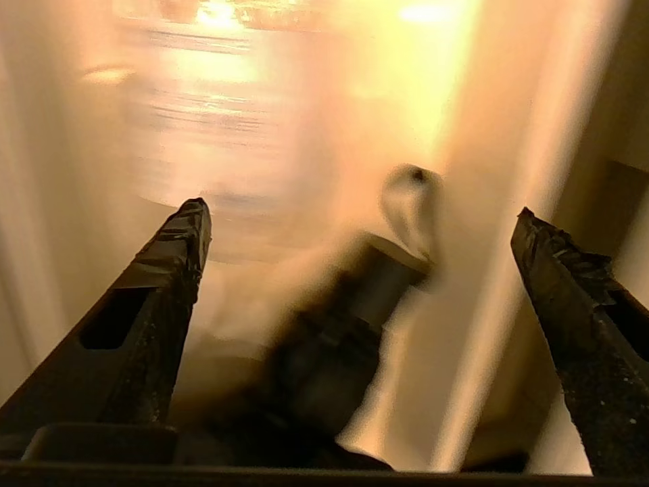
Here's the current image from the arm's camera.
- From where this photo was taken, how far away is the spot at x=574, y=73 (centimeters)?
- 14.9 cm
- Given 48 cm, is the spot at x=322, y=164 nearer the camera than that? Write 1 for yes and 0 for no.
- 1
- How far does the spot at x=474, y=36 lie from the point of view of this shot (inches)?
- 7.5 in
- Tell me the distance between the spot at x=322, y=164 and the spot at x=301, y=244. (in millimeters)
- 46 mm
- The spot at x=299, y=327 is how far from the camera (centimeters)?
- 23.7 cm
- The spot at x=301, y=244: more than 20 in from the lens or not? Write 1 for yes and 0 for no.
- 0
